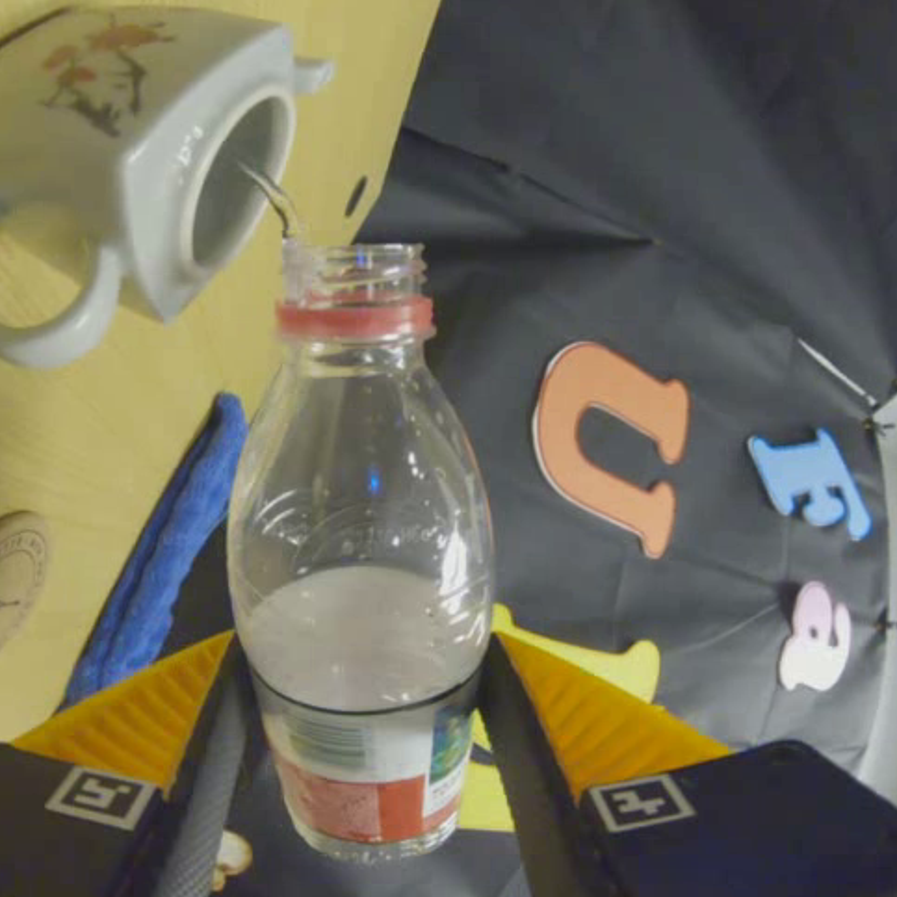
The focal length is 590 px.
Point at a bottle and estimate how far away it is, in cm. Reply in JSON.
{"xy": [359, 496], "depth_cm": 10.8}
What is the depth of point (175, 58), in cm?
10.1
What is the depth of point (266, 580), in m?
0.110
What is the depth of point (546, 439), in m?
0.846
